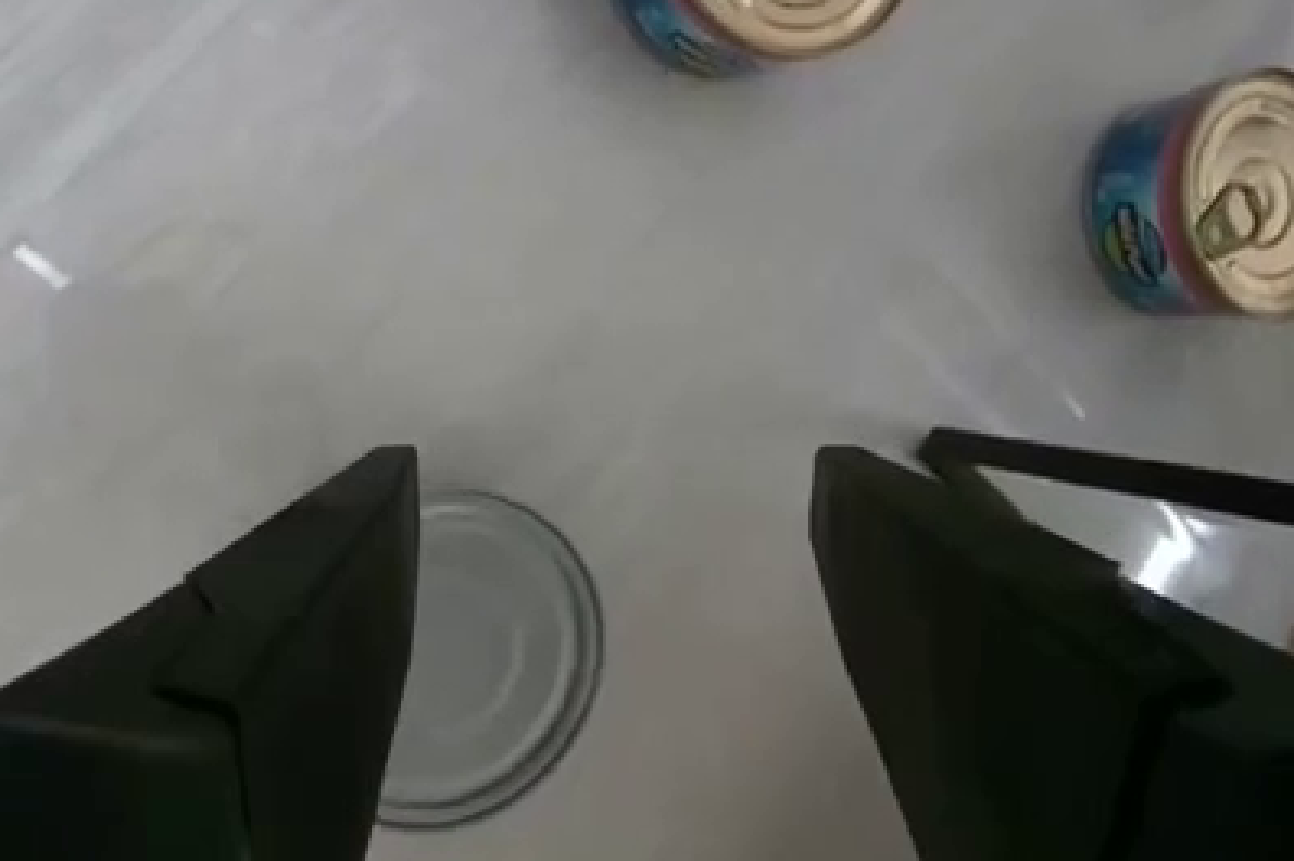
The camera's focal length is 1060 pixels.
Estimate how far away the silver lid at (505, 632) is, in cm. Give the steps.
Physical size ≈ 8.0 cm
Opposite edges: (479, 820), (523, 506)
Size in the image = √((523 - 479)² + (820 - 506)²) = 317 px
Distance from the camera = focal length × physical size / size in the image = 1060 × 8.0 / 317 = 26.8 cm
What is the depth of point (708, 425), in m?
0.329
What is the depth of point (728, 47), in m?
0.291
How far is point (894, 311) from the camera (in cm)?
35.4
